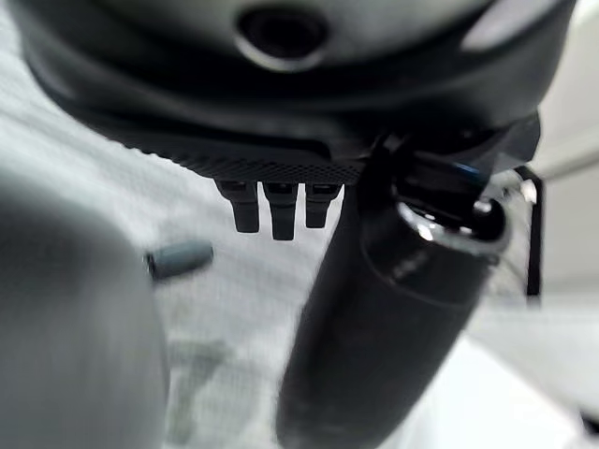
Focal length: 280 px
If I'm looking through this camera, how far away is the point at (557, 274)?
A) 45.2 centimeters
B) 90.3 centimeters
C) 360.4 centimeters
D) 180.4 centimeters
B
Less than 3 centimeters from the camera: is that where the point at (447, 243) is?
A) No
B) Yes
A
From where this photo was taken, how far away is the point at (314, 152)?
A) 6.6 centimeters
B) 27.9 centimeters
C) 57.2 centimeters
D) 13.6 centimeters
A
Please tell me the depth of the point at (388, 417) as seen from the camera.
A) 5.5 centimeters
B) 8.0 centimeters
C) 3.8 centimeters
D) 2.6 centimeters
B
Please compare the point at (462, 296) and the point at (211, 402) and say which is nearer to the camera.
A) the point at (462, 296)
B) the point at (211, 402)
A
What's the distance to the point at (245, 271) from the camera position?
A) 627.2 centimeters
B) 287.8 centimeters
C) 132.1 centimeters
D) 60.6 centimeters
D
